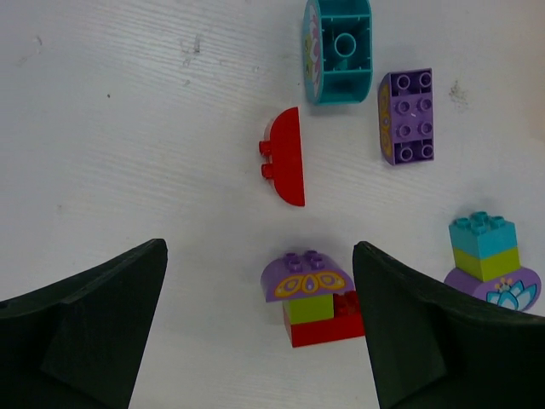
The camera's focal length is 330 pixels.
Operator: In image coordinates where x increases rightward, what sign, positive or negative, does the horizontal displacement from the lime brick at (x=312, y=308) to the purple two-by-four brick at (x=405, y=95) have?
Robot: Positive
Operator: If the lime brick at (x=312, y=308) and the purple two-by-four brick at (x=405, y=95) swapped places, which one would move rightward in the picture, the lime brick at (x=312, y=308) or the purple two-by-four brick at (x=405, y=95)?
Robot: The lime brick
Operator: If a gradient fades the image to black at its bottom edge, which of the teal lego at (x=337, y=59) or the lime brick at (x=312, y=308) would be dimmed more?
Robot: The lime brick
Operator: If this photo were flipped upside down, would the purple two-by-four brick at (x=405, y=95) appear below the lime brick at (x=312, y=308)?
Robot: Yes
